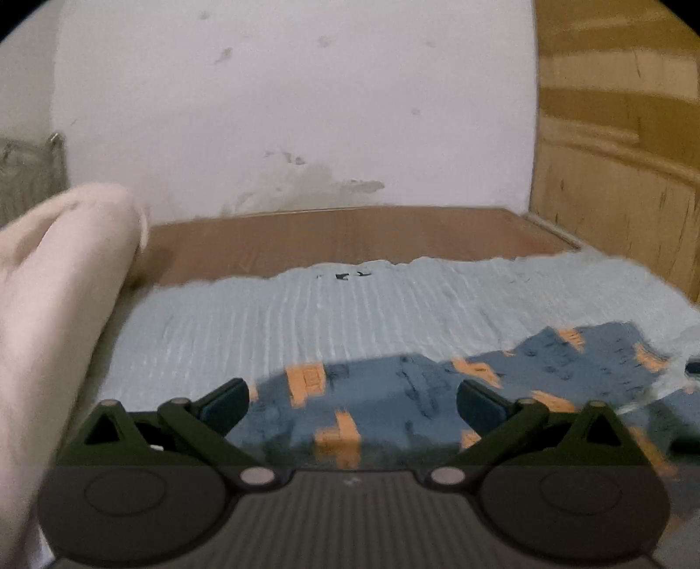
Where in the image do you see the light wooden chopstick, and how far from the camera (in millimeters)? I don't see the light wooden chopstick anywhere in the frame.
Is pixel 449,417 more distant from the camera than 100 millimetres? yep
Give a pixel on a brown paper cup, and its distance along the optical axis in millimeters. I can't answer that: there isn't a brown paper cup in the photo.
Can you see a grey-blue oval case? nope
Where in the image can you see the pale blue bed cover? 306,307
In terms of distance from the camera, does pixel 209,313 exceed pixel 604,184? nope
